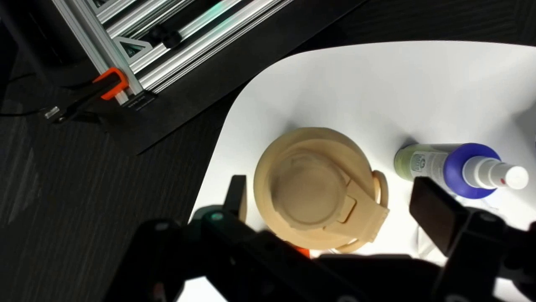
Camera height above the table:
424 mm.
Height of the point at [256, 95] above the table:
0 mm.
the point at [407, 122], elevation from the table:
0 mm.
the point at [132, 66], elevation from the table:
37 mm.
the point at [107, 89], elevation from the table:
49 mm.
